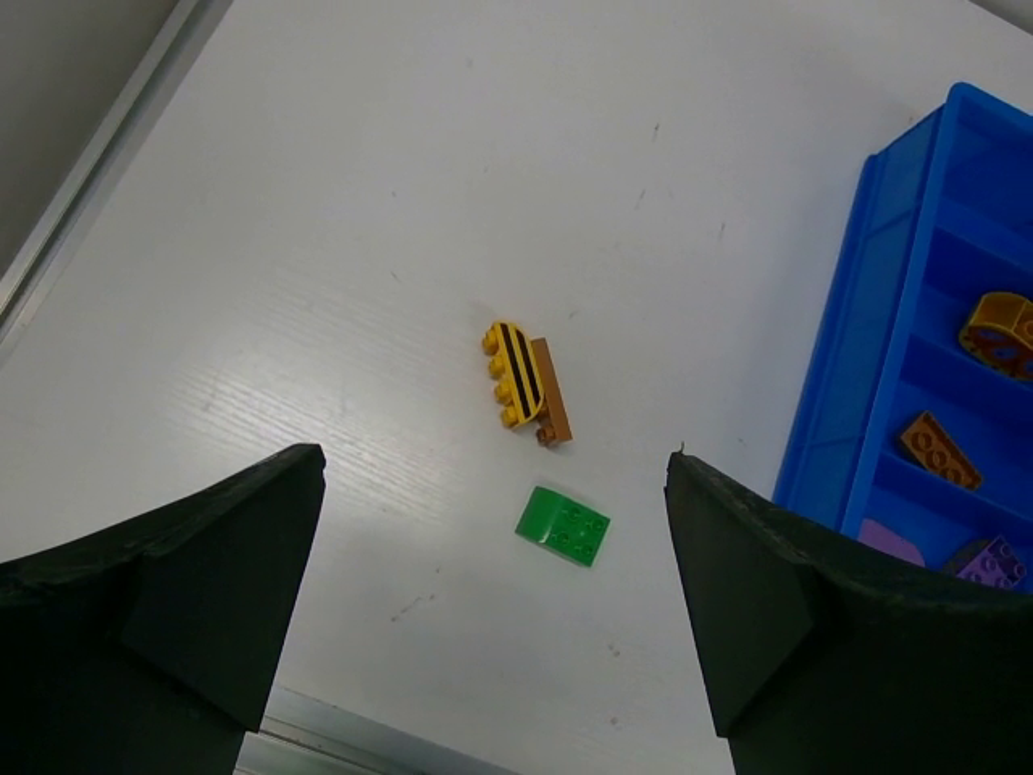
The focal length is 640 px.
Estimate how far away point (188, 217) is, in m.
0.384
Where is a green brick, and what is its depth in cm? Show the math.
Position in the image: (557, 523)
Edge pixels: (525, 508), (599, 543)
Size in pixels = √((599 − 525)² + (543 − 508)²) = 82 px
Actual size ≈ 4.9 cm
Depth = focal length × actual size / size in pixels = 640 × 4.9 / 82 = 38.2 cm
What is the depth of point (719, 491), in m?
0.114
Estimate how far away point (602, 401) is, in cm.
41.3
